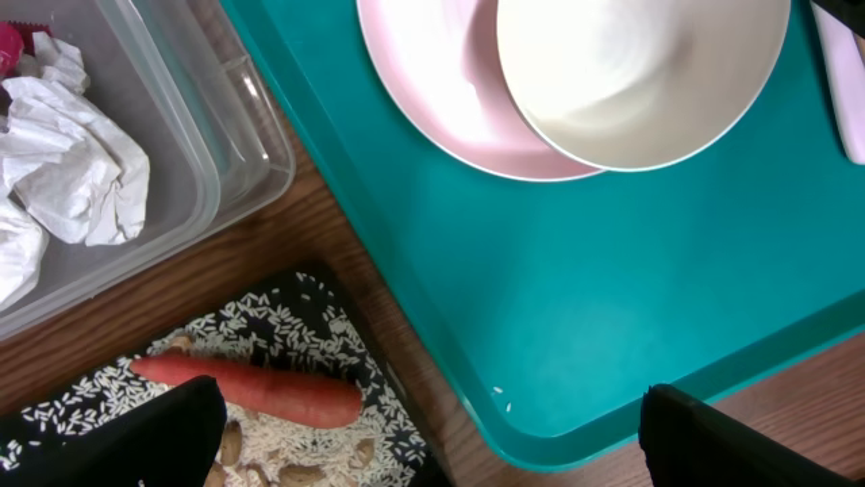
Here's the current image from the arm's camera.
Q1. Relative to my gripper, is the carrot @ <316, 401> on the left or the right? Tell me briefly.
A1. The carrot @ <316, 401> lies to the gripper's left.

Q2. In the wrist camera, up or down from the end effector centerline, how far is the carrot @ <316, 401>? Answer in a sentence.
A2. In the tool frame, the up-or-down offset from the tool line to the carrot @ <316, 401> is 11.4 centimetres down.

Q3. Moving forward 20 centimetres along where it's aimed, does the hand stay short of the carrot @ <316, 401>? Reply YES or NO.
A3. NO.

